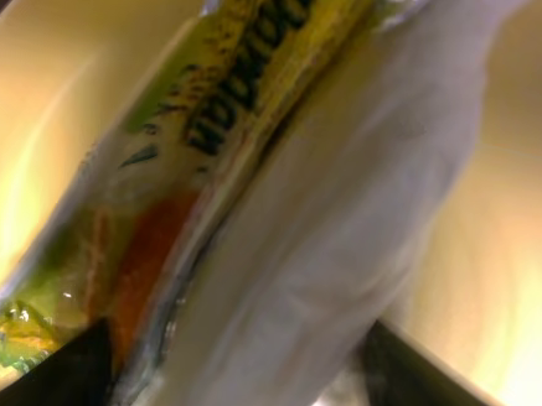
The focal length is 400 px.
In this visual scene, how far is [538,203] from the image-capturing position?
0.314 ft

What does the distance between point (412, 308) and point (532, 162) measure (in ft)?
0.142

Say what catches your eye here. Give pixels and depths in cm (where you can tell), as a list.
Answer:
- yellow-green snack wrapper [200, 146]
- white napkin [336, 233]: 9.5 cm

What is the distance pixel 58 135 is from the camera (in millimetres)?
103

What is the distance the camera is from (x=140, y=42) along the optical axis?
9.9 cm

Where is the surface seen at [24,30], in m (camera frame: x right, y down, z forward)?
(-0.060, -0.042, 0.093)

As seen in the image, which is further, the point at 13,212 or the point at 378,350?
the point at 13,212

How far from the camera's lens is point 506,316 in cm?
10.0

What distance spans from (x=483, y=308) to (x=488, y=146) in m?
0.038

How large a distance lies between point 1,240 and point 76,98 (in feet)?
0.148

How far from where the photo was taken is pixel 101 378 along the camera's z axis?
88 mm

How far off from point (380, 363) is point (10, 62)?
0.365 feet

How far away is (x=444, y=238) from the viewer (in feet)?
0.329

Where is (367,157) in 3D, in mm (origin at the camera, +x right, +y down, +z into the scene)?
(22, -10, 94)

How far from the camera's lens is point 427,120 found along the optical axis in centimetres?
9.6

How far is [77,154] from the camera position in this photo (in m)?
0.103
